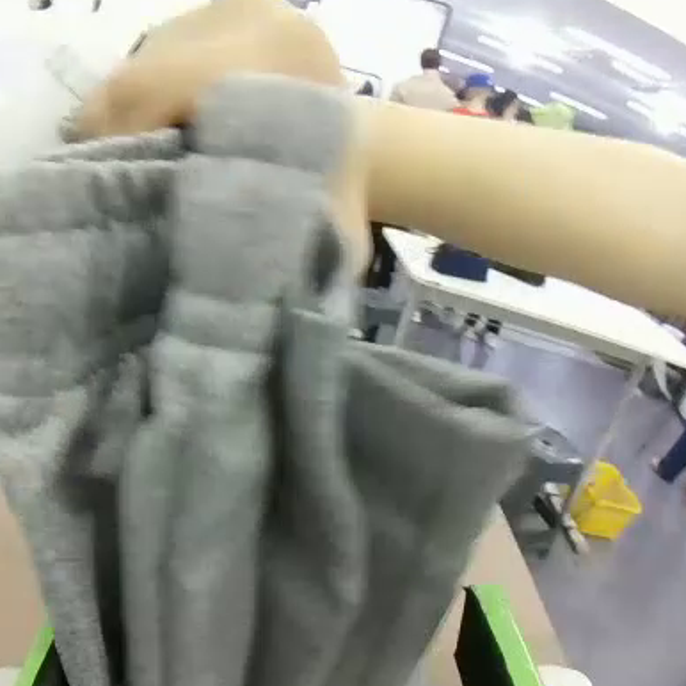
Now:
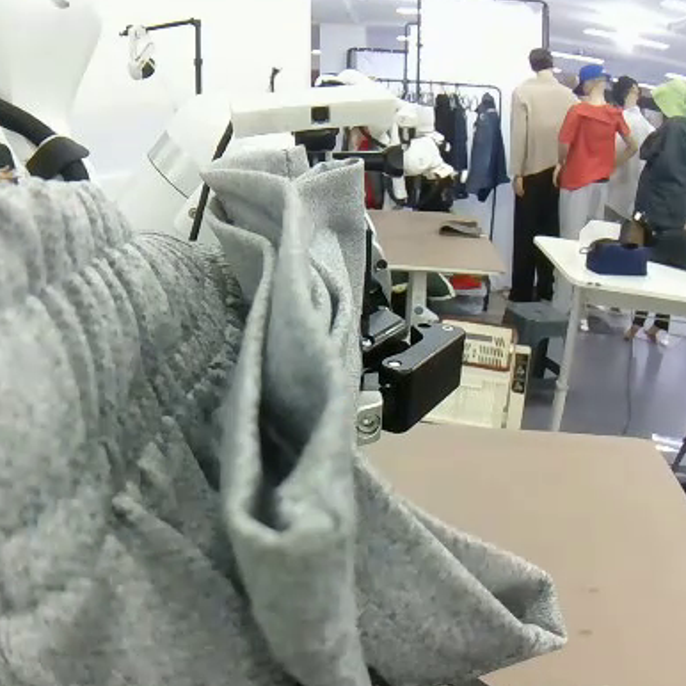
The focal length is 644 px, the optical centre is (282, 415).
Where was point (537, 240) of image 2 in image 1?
[385, 232]
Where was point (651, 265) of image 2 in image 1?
[492, 273]
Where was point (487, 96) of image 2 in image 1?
[368, 84]
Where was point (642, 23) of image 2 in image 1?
[539, 44]
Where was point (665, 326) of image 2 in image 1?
[495, 330]
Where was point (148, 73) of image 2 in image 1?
[45, 6]
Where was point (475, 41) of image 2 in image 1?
[369, 28]
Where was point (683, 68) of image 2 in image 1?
[570, 92]
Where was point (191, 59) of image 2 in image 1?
out of view
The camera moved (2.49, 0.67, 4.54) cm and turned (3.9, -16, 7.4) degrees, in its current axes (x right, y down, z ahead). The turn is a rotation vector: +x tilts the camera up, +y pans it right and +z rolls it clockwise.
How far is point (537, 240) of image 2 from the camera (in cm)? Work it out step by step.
Match in image 1: (385, 232)
Lens distortion: too large to triangulate
Depth ≈ 194.3 cm
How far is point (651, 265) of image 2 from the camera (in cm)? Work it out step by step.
Match in image 1: (492, 273)
Lens distortion: too large to triangulate
Depth ≈ 177.4 cm
